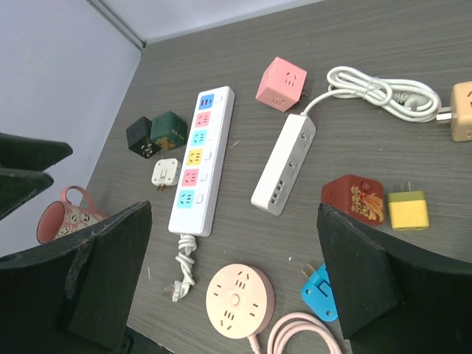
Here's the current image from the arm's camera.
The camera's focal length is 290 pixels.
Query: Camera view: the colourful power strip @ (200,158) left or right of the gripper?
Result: left
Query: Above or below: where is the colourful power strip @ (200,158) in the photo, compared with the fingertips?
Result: above
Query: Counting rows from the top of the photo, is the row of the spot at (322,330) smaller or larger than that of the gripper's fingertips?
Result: larger
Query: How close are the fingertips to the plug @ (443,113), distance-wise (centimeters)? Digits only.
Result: 36.2
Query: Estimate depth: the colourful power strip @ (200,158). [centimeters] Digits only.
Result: 54.6
